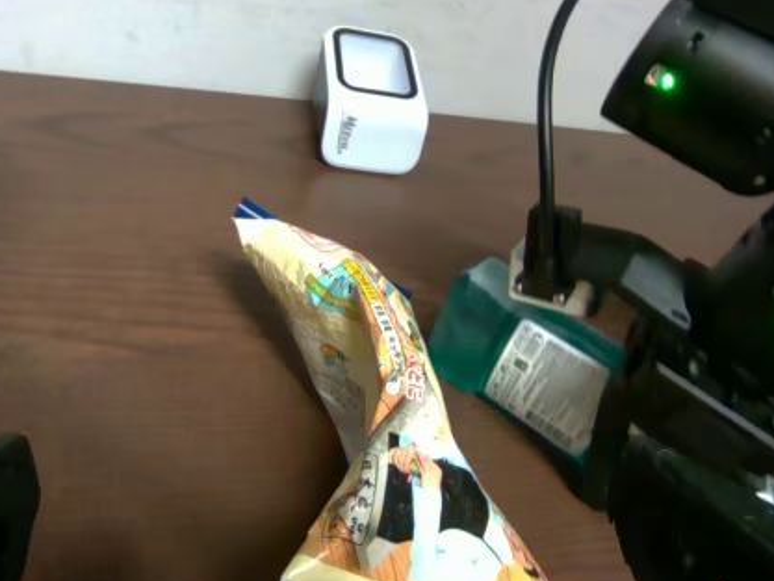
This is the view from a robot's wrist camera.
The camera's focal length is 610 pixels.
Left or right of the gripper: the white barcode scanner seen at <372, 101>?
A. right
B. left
A
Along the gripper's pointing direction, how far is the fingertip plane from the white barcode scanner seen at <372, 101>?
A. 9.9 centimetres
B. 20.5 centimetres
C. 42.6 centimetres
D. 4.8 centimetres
C
